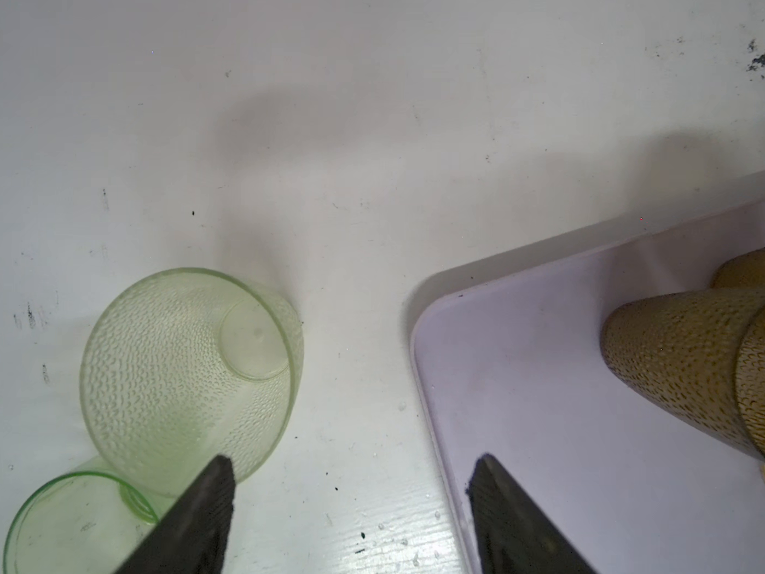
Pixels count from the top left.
<question>fingertips to the dimpled brown tumbler seen at <760, 362>, forward component along the gripper's pointing direction only, in millimeters? Just the number.</question>
<answer>53</answer>
<question>what's the side-to-side gap from the fingers to the dimpled brown tumbler seen at <760, 362>
Measure in millimeters.</question>
<answer>right by 167</answer>
